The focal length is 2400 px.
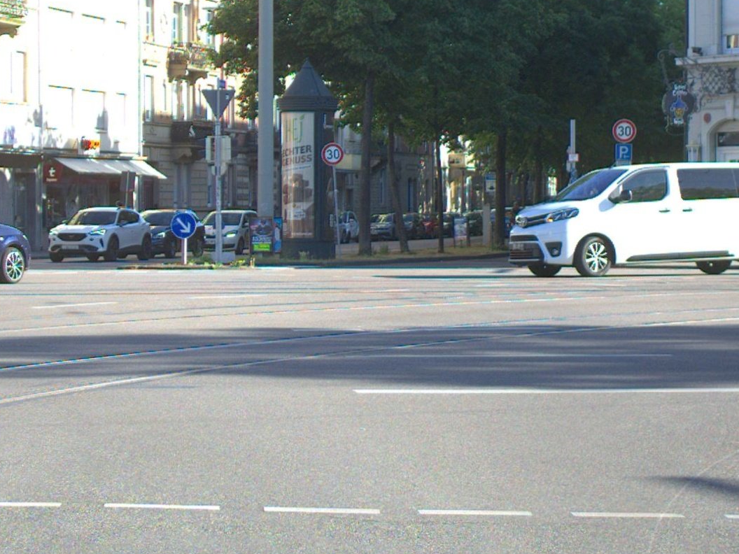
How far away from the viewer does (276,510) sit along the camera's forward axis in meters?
10.9

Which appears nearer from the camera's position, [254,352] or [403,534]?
[403,534]

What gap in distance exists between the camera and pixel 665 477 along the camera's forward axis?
12.4m

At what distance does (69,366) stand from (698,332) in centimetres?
730

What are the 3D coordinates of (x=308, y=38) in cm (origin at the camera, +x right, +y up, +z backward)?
(-176, 691, -6971)

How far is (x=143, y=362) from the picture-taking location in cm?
1951

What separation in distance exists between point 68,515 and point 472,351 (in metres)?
10.6

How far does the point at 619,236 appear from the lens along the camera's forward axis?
39578mm

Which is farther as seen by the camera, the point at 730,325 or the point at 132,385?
the point at 730,325

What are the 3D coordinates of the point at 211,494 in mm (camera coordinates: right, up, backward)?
(-749, -1029, -11386)

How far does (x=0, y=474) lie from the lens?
12.0 m

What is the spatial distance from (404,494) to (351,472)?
2.97 feet

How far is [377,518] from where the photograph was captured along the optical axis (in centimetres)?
1086

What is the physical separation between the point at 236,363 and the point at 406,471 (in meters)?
6.88

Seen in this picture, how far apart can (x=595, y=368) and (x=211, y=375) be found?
10.5ft

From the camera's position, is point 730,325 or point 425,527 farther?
point 730,325

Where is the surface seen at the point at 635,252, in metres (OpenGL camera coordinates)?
(4.38, 0.40, -39.63)

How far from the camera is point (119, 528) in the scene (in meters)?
10.2

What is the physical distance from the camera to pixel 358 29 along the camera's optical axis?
221 ft

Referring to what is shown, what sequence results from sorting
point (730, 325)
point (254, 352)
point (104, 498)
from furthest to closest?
point (730, 325) > point (254, 352) > point (104, 498)

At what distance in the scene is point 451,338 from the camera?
22.5 meters

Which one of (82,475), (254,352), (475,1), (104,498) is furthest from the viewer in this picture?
(475,1)

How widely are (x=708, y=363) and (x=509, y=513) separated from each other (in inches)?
359
